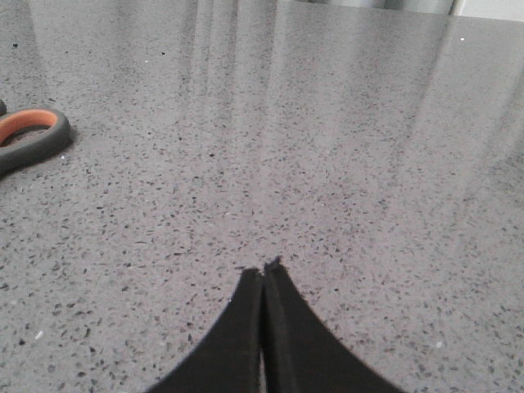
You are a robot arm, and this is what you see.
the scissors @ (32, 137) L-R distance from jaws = 12.6 centimeters to the left.
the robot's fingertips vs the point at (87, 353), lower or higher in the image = Higher.
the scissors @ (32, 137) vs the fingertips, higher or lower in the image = Higher.
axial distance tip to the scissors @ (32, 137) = 11.9 centimeters.
